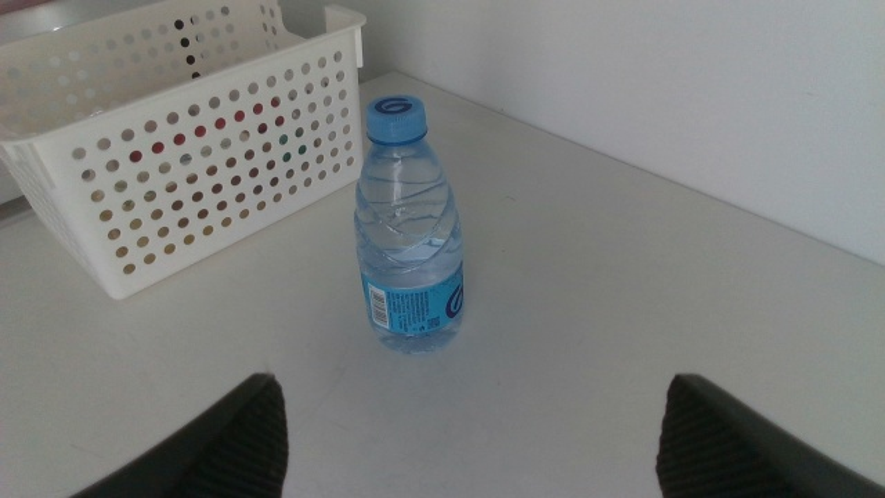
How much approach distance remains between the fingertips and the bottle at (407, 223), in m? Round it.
About 0.22 m
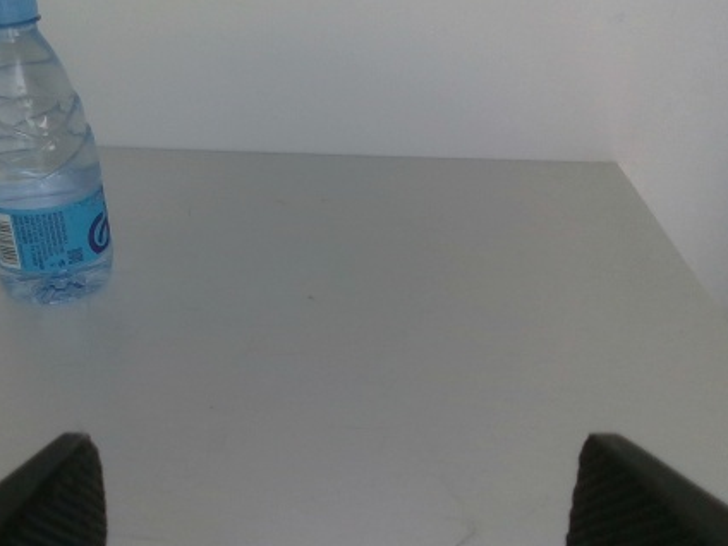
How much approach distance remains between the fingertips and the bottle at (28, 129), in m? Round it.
About 0.29 m
